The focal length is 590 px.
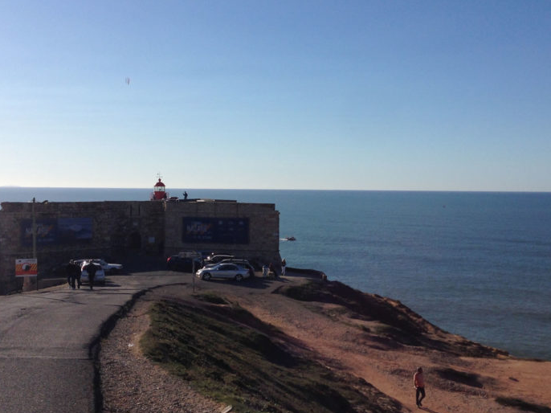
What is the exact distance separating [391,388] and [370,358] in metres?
3.46

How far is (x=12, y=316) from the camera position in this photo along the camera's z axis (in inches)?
738

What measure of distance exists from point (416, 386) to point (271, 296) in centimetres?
1340

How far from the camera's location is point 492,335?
44.0 m

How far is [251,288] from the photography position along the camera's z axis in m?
34.3

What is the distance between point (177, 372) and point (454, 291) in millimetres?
54223

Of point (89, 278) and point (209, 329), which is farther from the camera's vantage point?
point (89, 278)

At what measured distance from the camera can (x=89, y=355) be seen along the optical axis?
44.9 feet

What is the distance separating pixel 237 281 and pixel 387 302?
39.5 feet

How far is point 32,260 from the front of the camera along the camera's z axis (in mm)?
30643

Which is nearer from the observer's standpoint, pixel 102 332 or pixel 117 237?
pixel 102 332

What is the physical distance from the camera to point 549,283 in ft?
221

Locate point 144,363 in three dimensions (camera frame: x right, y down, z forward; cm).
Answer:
(-298, 360, 1347)

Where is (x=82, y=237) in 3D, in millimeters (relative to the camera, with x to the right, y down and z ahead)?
(-13058, 2128, 40328)

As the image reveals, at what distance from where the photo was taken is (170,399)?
11.1 meters

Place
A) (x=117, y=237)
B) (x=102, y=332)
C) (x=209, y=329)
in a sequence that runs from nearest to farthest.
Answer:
(x=102, y=332)
(x=209, y=329)
(x=117, y=237)

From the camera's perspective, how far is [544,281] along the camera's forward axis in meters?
68.6

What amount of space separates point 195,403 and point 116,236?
33.6m

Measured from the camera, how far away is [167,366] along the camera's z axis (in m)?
13.4

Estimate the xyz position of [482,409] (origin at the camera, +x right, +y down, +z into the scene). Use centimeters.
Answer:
(792, 778, 2197)

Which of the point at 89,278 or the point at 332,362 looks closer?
the point at 332,362

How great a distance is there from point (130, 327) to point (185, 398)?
6.81m

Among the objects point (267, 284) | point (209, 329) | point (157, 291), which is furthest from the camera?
point (267, 284)
